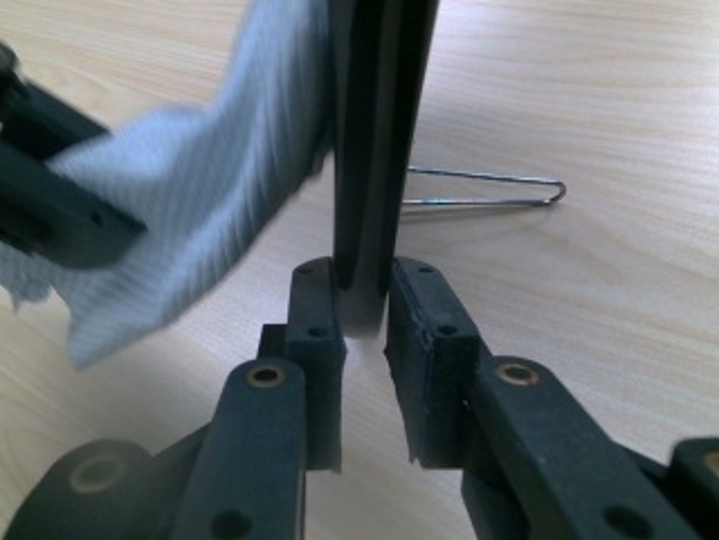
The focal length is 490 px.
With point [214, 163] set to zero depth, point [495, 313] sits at 95 millimeters.
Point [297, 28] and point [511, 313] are 149 millimeters apart.
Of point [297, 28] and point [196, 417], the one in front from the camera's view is point [297, 28].
